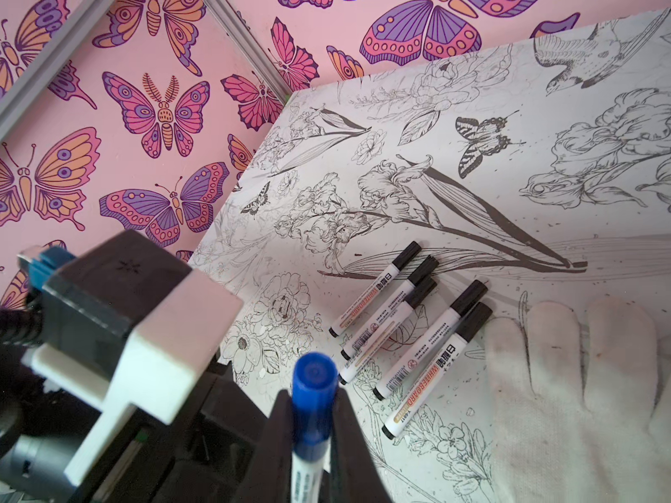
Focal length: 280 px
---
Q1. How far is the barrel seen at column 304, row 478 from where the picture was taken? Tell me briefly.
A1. 4.0 in, roughly.

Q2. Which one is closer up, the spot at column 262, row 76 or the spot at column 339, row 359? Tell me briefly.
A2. The spot at column 339, row 359 is nearer.

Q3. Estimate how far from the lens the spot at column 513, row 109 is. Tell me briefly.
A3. Roughly 13.6 in from the viewpoint.

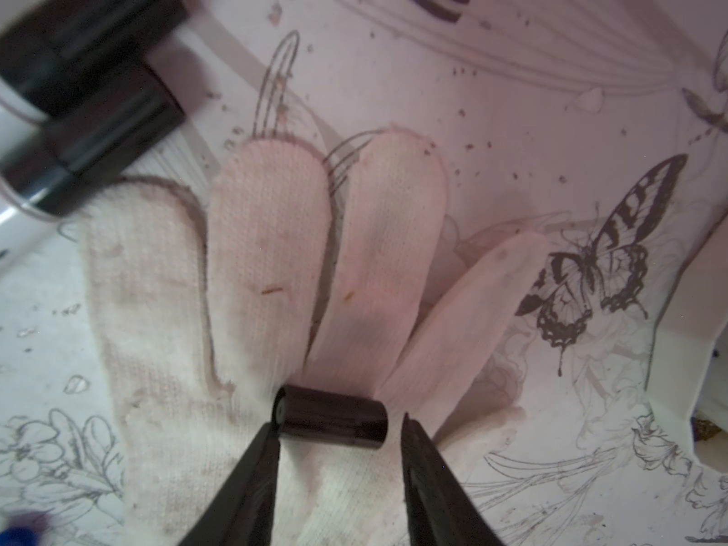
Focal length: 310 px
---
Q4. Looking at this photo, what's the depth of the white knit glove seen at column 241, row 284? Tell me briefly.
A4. 3.4 in from the camera.

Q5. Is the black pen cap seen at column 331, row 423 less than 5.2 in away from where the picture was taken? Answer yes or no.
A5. yes

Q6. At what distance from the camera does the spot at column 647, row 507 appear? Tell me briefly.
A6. 8.2 in.

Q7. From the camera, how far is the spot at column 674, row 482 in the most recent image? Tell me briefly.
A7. Looks like 8.2 in.

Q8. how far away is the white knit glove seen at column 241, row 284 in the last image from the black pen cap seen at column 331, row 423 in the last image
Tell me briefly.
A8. My estimate is 1.8 in.

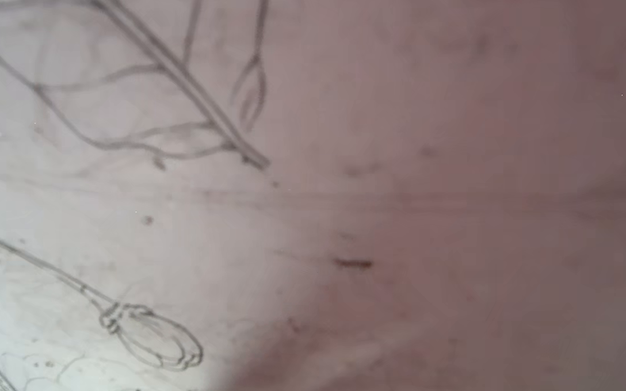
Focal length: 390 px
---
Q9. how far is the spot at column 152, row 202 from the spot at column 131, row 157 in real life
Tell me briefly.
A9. Somewhere around 0.3 in.

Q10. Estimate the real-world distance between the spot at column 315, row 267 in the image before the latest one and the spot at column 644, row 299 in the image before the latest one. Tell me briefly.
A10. Looks like 5.6 in.

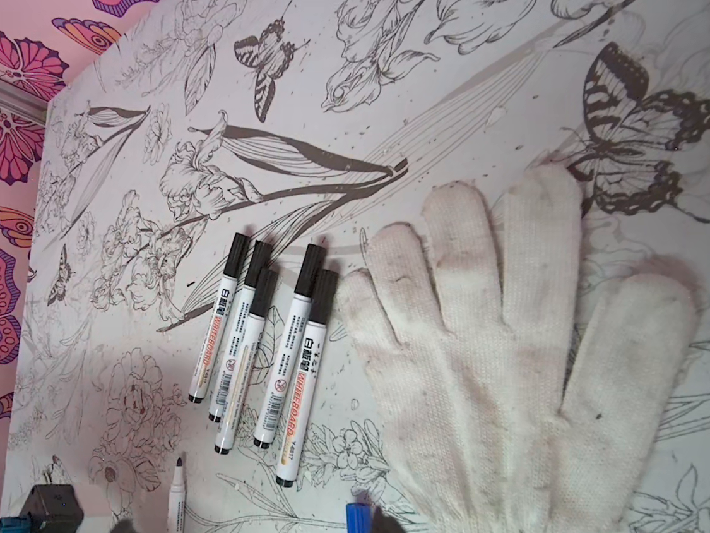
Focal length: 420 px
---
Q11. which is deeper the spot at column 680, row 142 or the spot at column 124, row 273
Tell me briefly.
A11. That would be the spot at column 124, row 273.

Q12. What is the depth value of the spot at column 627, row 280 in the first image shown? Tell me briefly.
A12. Roughly 9.0 in from the viewpoint.

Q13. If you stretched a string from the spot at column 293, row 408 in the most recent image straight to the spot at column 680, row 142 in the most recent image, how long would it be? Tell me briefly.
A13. Approximately 8.9 in.

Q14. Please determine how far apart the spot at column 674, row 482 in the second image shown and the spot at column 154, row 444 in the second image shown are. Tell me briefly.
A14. Best guess: 11.4 in.

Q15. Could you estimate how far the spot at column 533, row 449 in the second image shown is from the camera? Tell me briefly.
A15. About 6.0 in.

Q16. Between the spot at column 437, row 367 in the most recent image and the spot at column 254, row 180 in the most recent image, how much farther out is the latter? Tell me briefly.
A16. Roughly 4.1 in farther from the camera.

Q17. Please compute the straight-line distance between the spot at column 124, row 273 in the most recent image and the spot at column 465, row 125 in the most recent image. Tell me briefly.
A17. Around 14.5 in, point to point.

